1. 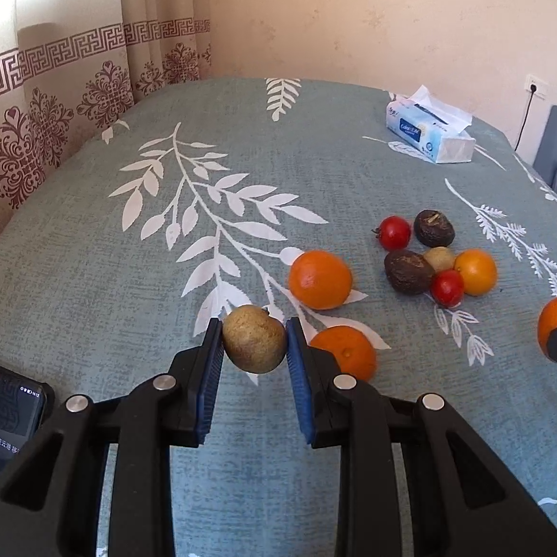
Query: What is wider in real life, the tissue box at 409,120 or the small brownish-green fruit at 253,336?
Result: The tissue box
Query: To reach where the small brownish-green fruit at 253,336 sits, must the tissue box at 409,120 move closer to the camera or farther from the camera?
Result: Closer
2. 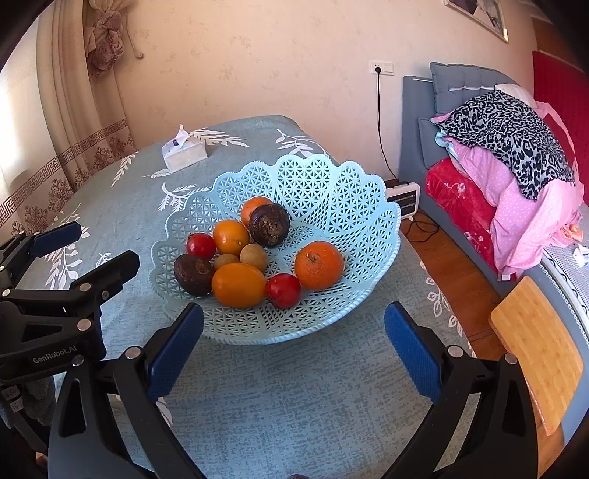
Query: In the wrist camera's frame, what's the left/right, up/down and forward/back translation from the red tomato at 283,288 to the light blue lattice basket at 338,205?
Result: Right 5.4 cm, up 7.2 cm and forward 6.3 cm
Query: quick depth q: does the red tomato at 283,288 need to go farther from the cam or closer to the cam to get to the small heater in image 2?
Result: Farther
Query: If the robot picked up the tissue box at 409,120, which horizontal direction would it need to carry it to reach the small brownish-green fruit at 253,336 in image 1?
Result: Left
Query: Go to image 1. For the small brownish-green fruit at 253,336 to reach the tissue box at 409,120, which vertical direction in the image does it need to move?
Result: Up
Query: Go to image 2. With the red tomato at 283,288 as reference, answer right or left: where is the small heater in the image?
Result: Right
